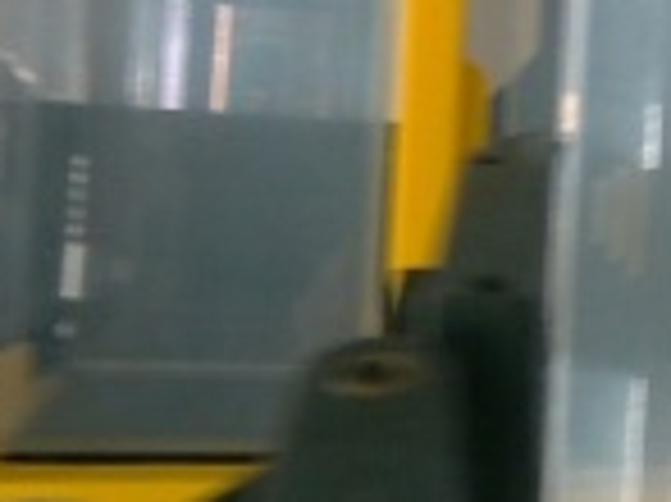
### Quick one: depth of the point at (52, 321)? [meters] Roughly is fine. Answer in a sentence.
The camera sees the point at (52, 321) at a depth of 0.20 m.

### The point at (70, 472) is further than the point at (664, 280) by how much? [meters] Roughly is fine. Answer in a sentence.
The extra depth of the point at (70, 472) over the point at (664, 280) is 0.11 m.

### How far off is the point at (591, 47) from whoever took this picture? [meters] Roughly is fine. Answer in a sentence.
The camera sees the point at (591, 47) at a depth of 0.08 m.

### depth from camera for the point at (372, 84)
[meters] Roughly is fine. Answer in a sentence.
The camera sees the point at (372, 84) at a depth of 0.20 m.

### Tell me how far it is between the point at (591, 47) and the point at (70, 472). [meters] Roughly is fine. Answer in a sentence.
As the crow flies, the point at (591, 47) to the point at (70, 472) is 0.14 m.

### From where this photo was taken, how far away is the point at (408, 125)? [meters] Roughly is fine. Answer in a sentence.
The camera depth at the point at (408, 125) is 0.19 m.

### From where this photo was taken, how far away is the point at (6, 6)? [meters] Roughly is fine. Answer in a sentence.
The camera sees the point at (6, 6) at a depth of 0.19 m.

